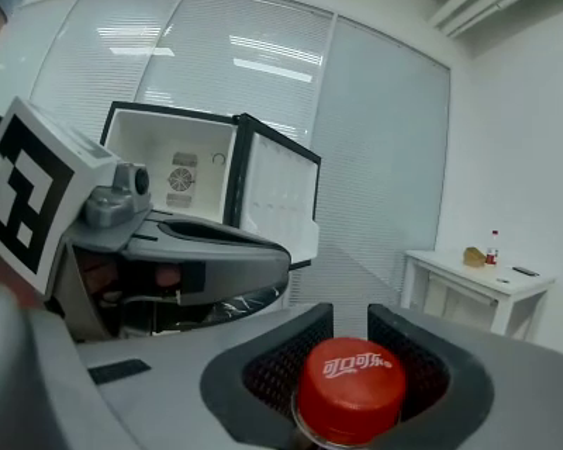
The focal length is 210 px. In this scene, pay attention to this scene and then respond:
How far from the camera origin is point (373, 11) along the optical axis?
1.019 metres

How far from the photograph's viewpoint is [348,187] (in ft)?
3.998

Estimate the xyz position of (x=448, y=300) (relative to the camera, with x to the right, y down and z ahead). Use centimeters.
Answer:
(129.4, 66.9, 133.9)

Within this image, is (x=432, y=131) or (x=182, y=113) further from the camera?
(x=432, y=131)

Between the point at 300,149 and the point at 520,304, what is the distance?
60.24 inches

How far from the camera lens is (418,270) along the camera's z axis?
1.314m

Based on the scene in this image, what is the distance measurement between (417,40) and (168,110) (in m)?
1.791

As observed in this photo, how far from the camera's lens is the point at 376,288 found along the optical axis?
4.341 feet

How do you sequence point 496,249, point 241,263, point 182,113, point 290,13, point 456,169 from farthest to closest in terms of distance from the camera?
point 456,169, point 290,13, point 496,249, point 182,113, point 241,263

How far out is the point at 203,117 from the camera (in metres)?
0.566

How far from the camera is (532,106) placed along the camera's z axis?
579 mm

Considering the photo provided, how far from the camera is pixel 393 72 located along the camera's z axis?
1.110 m

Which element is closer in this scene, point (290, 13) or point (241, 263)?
point (241, 263)

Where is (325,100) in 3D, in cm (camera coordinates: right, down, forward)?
(23.1, -75.3, 114.1)

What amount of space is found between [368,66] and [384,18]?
20.17 inches

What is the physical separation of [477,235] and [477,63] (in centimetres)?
152.4

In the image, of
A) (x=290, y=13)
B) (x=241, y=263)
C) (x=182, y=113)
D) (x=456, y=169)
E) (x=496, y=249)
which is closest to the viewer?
(x=241, y=263)

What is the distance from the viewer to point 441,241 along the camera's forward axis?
1.261m

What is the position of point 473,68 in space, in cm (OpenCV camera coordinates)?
(155.1, -137.1, 102.2)

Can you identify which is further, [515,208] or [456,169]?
[456,169]

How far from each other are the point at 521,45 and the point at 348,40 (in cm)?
134.1

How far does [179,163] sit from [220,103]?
0.606m

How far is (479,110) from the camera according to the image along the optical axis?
1.016 metres
